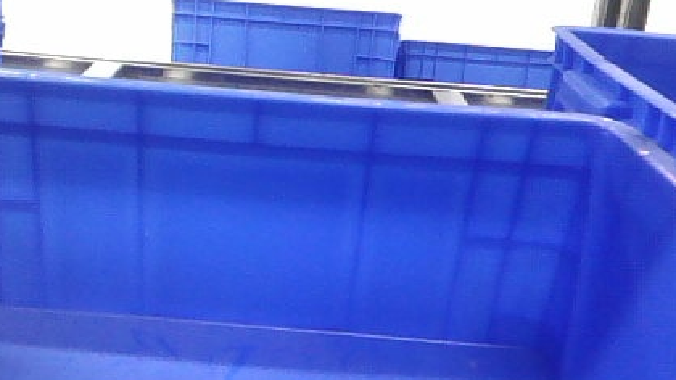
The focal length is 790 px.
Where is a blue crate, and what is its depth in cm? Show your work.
Position in the image: (213, 31)
Opposite edges: (172, 29), (397, 46)
Apparent size = sqrt((397 - 172)^2 + (46 - 29)^2) = 226 px
Physical size ≈ 39.6 cm
Distance = focal length * physical size / apparent size = 790 * 39.6 / 226 = 138.4 cm
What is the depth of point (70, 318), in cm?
51.3
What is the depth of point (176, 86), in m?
0.460
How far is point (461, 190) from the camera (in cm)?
47.1
